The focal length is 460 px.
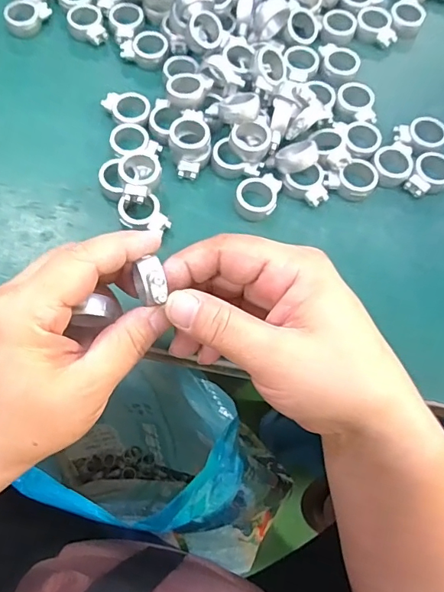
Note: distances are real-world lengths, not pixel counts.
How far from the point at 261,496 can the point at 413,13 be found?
45.6 cm

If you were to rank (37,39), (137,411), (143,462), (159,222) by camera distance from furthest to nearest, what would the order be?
(143,462)
(137,411)
(37,39)
(159,222)

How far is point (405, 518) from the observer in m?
0.215

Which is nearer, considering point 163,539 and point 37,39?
point 37,39

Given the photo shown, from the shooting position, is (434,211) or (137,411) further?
(137,411)

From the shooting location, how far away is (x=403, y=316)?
29.4 cm

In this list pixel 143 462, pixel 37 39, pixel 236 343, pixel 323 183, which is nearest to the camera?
pixel 236 343

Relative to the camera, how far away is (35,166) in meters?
0.307

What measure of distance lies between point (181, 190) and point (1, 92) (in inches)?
5.95

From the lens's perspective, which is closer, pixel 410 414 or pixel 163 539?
pixel 410 414

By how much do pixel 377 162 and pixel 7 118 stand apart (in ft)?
0.822

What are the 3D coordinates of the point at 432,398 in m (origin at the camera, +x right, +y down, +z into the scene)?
(0.119, 0.060, 0.274)

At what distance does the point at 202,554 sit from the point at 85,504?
21.47 inches

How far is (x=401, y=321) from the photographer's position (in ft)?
0.960

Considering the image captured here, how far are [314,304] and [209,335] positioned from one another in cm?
4.5

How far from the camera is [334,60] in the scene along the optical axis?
362mm

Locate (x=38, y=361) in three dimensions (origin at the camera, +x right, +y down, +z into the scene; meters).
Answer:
(-0.076, 0.027, 0.180)

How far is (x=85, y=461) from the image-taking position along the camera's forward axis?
30.05 inches

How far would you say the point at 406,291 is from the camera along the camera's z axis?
299 mm

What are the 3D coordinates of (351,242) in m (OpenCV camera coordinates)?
(0.079, -0.031, 0.307)

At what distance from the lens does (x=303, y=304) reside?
0.646ft

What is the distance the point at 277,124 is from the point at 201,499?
282 millimetres

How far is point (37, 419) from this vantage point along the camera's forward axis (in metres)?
0.183
